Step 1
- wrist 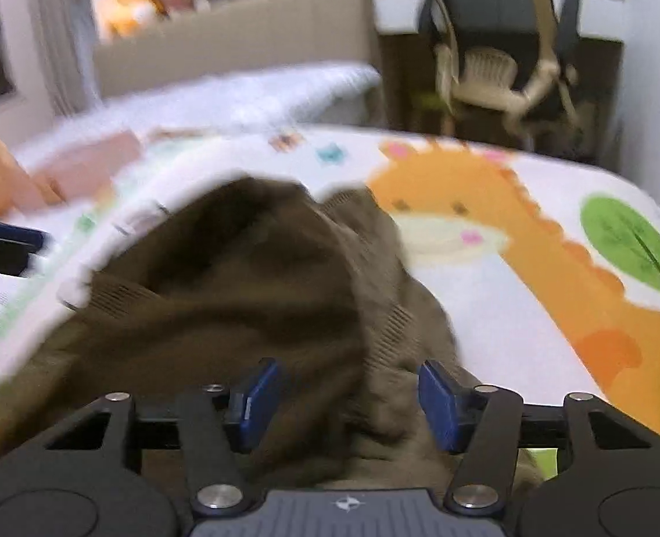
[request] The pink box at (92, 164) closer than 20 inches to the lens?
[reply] No
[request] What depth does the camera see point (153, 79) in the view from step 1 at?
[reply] Point (153, 79) in the view from step 1 is at a depth of 71.6 inches.
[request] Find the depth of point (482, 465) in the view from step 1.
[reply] The distance from the camera to point (482, 465) in the view from step 1 is 2.5 inches.
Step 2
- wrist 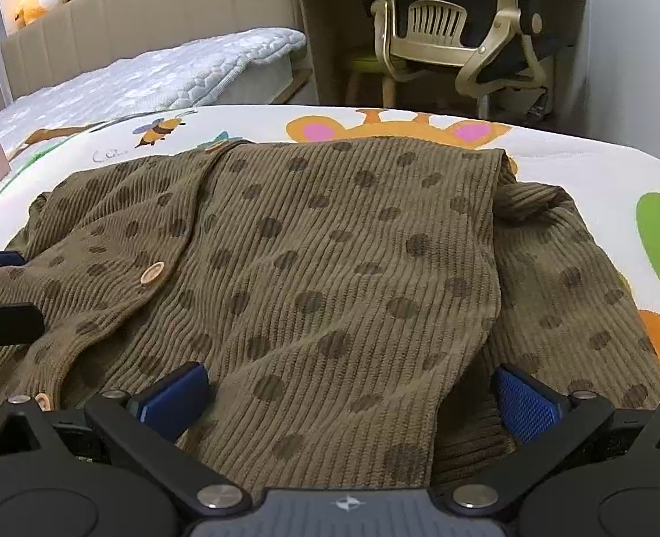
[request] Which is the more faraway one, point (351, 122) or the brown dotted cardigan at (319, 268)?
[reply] As for point (351, 122) and the brown dotted cardigan at (319, 268), the farther away is point (351, 122).
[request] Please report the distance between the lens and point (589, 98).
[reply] The camera sees point (589, 98) at a depth of 45.2 inches.
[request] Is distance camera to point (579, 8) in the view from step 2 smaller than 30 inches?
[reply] No
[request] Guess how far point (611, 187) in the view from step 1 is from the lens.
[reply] Point (611, 187) in the view from step 1 has a depth from the camera of 16.4 inches.
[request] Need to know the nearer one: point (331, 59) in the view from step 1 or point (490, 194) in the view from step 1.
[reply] Looking at point (331, 59) in the view from step 1 and point (490, 194) in the view from step 1, what sits nearer the lens is point (490, 194) in the view from step 1.
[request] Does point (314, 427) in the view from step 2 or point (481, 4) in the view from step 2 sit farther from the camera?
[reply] Of point (314, 427) in the view from step 2 and point (481, 4) in the view from step 2, the camera is farther from point (481, 4) in the view from step 2.
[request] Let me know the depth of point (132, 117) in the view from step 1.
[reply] Point (132, 117) in the view from step 1 sits 50.5 inches from the camera.
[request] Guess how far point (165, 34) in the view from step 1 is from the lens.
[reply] The depth of point (165, 34) in the view from step 1 is 66.1 inches.
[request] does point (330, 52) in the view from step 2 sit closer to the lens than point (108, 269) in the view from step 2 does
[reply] No
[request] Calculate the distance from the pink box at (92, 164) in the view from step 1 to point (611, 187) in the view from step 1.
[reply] The direct distance between the pink box at (92, 164) in the view from step 1 and point (611, 187) in the view from step 1 works out to 29.5 inches.
